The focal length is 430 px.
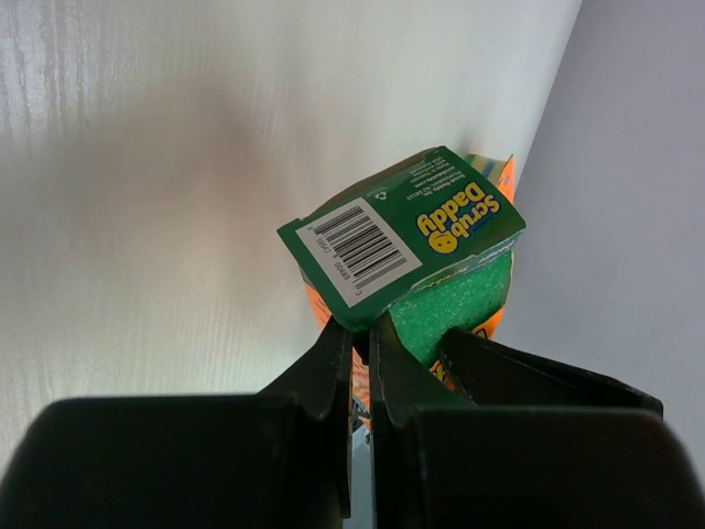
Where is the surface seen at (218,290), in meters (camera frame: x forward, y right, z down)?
(0.220, -0.071, 0.013)

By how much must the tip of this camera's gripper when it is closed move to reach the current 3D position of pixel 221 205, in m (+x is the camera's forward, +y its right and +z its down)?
(0.051, -0.064, -0.047)

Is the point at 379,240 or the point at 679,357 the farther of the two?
the point at 679,357

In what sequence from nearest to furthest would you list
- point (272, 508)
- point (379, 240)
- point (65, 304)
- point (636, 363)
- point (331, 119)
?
point (272, 508) → point (379, 240) → point (65, 304) → point (331, 119) → point (636, 363)

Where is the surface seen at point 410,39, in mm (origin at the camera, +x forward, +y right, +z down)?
(270, 33, -143)

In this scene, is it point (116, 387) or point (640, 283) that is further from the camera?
point (640, 283)

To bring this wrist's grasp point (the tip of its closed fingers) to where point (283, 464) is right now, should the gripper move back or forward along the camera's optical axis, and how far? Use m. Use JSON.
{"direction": "back", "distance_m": 0.115}

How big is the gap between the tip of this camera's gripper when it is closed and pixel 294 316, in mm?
145

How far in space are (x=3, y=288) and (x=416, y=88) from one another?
26.0cm

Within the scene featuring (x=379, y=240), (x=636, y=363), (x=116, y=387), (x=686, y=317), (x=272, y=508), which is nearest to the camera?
(x=272, y=508)

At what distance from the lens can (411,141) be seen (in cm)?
32.3

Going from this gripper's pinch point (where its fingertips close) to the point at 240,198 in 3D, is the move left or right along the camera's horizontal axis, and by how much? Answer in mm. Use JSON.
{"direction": "left", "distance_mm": 58}

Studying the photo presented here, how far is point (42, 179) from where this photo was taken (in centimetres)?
13.6

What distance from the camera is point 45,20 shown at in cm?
12.2

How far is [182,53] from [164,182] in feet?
0.16

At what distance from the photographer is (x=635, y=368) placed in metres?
0.63

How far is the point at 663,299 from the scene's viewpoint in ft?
1.94

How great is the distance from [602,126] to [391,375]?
25.02 inches

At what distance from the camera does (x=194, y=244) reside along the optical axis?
0.642ft

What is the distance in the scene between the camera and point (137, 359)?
0.19 meters

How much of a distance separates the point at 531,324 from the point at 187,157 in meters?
0.66

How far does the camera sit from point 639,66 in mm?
550

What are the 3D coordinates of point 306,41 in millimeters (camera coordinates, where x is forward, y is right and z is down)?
(203, -24, -106)

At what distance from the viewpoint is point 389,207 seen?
138mm

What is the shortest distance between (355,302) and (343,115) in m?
0.16

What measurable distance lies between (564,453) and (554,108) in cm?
68.2

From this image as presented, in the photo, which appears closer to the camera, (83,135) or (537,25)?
(83,135)
